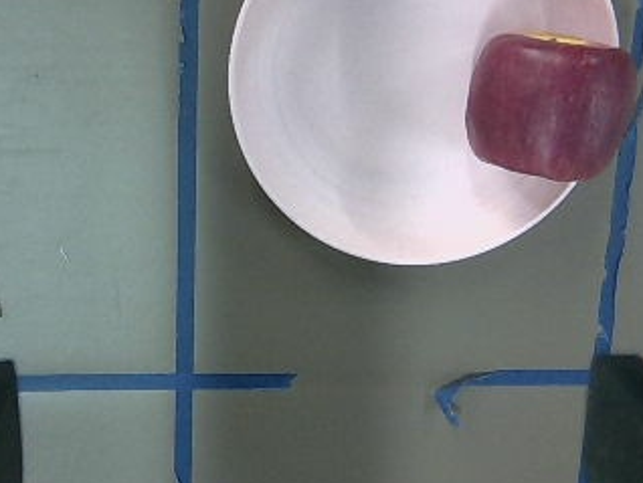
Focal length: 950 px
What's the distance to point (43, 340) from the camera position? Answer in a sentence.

That's 51.5 centimeters.

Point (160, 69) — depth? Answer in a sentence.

Its depth is about 47.6 centimeters.

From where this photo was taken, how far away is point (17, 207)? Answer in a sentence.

It's about 48.8 centimeters away.

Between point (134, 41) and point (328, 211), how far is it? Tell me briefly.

About 13.3 centimeters.

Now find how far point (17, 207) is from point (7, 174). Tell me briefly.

About 1.8 centimeters, straight-line.

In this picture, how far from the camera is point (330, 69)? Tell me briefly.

48.4 centimeters from the camera.

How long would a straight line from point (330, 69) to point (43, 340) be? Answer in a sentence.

It's about 21.5 centimeters.

